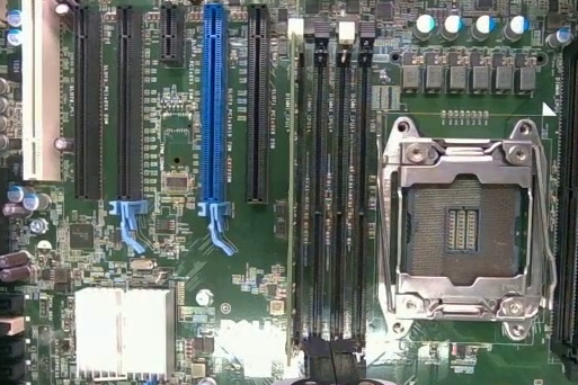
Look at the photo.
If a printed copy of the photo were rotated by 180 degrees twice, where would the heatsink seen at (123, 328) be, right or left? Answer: left
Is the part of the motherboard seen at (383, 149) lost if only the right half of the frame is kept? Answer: no
